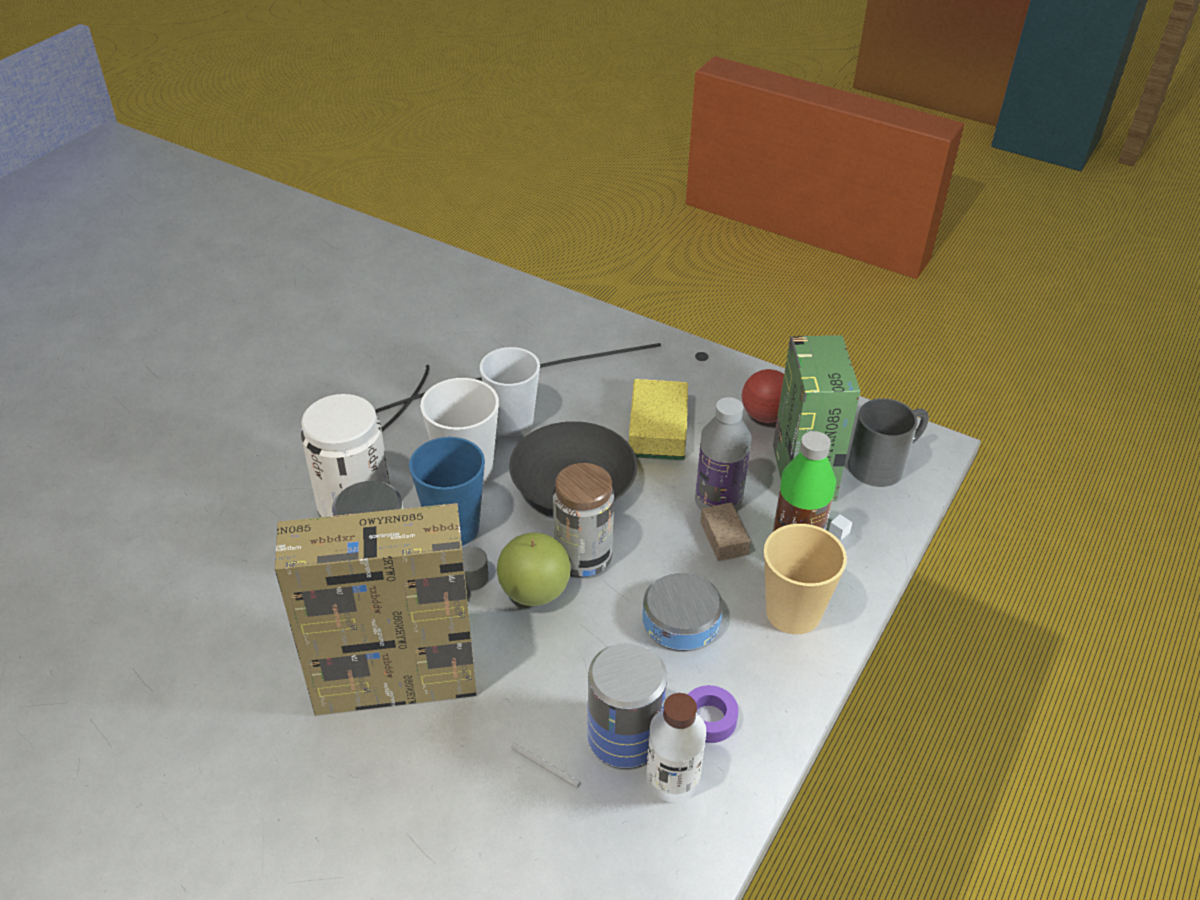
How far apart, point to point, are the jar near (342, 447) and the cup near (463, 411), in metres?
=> around 0.19 metres
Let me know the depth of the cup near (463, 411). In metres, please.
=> around 1.41 metres
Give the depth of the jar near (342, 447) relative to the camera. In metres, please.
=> around 1.27 metres
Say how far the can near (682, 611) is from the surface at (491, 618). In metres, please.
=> around 0.21 metres
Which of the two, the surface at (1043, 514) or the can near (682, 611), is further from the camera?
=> the surface at (1043, 514)
